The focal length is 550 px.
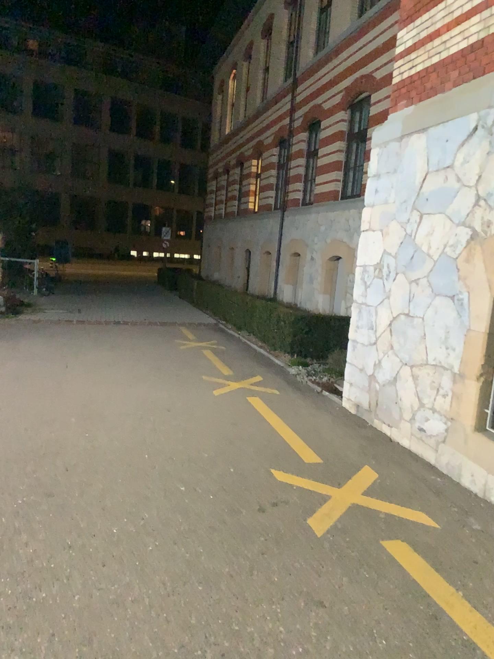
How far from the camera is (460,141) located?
4184mm

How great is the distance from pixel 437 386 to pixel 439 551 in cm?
163

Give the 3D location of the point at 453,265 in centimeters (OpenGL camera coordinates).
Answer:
(158, 44, -419)

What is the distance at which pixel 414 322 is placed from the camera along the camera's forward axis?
4.75 meters

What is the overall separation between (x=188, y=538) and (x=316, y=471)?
1398mm

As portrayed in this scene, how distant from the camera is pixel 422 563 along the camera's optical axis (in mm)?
2881

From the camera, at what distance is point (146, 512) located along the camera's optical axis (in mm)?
3314

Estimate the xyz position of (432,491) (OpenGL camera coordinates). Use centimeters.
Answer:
(130, -118, -382)

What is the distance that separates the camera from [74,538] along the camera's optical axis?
9.80 feet

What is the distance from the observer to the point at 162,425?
4.98m

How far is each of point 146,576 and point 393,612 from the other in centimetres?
117

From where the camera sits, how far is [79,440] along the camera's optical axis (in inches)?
175

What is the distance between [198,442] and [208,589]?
2017mm

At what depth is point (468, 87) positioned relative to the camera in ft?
14.0

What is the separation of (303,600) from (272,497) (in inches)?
42.4

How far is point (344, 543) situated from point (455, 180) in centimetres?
280

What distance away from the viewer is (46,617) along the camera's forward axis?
7.64 ft

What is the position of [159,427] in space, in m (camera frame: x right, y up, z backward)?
(-0.77, -0.94, -4.90)
